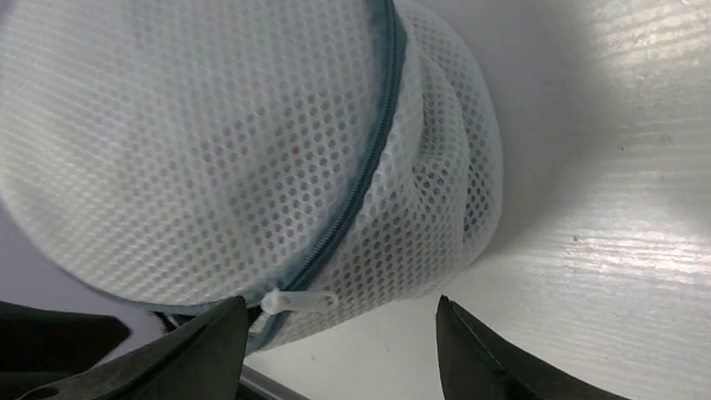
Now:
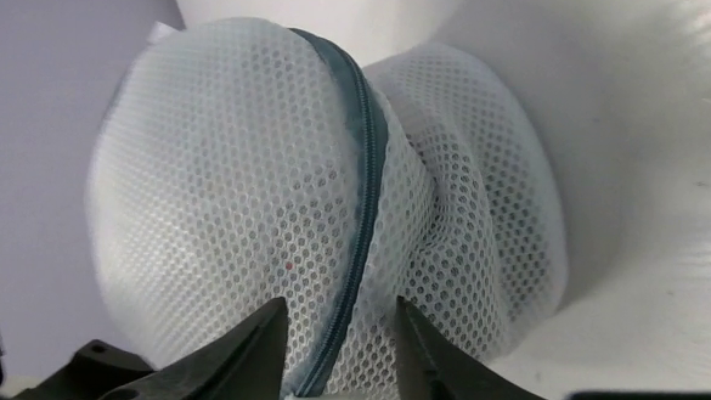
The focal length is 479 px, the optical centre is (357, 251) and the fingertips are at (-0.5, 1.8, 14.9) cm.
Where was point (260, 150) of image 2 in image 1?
[279, 27]
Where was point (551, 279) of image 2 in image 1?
[491, 214]
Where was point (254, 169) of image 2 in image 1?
[271, 45]
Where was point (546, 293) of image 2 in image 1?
[485, 227]
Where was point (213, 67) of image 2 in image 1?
out of view
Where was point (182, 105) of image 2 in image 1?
out of view
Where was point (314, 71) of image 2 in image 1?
out of view
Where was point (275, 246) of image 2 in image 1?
[284, 127]
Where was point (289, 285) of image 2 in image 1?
[291, 170]
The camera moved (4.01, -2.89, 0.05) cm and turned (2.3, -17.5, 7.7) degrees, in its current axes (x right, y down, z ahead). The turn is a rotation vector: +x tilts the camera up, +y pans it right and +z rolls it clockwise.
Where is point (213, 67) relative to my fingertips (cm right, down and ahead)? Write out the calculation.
Match in image 1: out of view, so can't triangulate
Estimated depth ≈ 16.4 cm
Right of the camera = (x − centre x) × depth / focal length = (213 − 357) × 16.4 / 479 = -4.9 cm
Down from the camera = (y − centre y) × depth / focal length = (67 − 251) × 16.4 / 479 = -6.3 cm
Offset = (right, down, depth) − fingertips = (-4.9, -6.3, 16.4) − (-0.5, 1.8, 14.9) = (-4.4, -8.1, 1.5) cm
Would closing now pinch that exact spot? no
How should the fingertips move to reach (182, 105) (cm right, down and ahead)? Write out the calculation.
Match in image 1: out of view, so can't triangulate
Estimated depth ≈ 16.6 cm
Right of the camera = (x − centre x) × depth / focal length = (182 − 357) × 16.6 / 479 = -6.1 cm
Down from the camera = (y − centre y) × depth / focal length = (105 − 251) × 16.6 / 479 = -5.1 cm
Offset = (right, down, depth) − fingertips = (-6.1, -5.1, 16.6) − (-0.5, 1.8, 14.9) = (-5.6, -6.9, 1.7) cm
Would closing now pinch that exact spot? no
